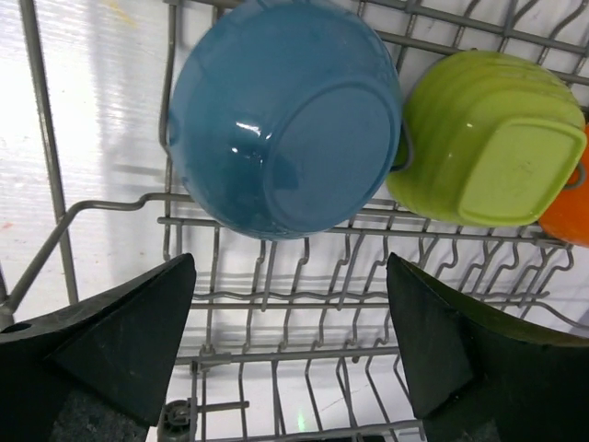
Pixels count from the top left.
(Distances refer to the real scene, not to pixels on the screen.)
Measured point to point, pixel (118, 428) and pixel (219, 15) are one hundred sixty-six millimetres apart.
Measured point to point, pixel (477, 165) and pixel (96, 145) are one hundred ninety-five millimetres apart.
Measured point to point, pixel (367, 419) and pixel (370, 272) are two hundred twenty-five millimetres apart.
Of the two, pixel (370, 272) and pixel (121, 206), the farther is pixel (370, 272).
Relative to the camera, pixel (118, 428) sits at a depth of ninety millimetres.
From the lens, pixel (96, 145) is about one hundred eighty-nine millimetres away.
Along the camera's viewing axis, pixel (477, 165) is one hundred seventy-seven millimetres out.
